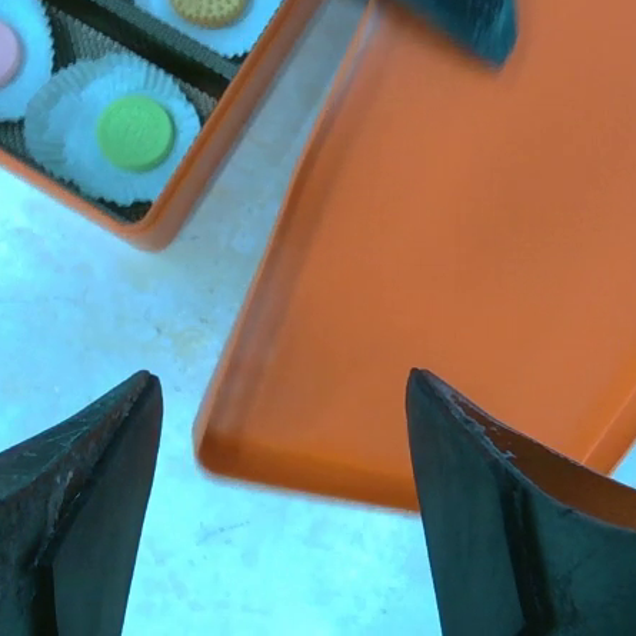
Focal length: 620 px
Input: Which direction, right or left, in the camera's frame, would you tell someone to slide the gripper so it sits level with the orange lid side to side?
a) right
b) left
Output: a
Input: Is the orange lid in the direction the gripper goes when it moves right in the camera image?
a) yes
b) no
Output: a
